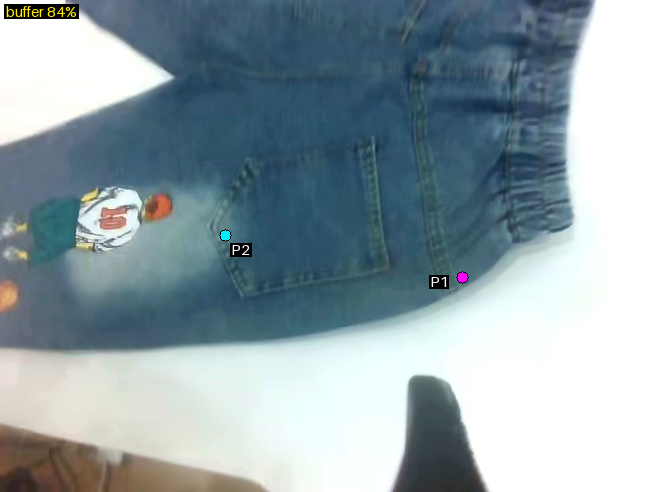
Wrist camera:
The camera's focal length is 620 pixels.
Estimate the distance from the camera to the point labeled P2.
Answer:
In camera coordinates, the point labeled P2 has a depth of 47.7 cm.
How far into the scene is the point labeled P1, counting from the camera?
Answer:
The photo places the point labeled P1 at a depth of 42.3 cm.
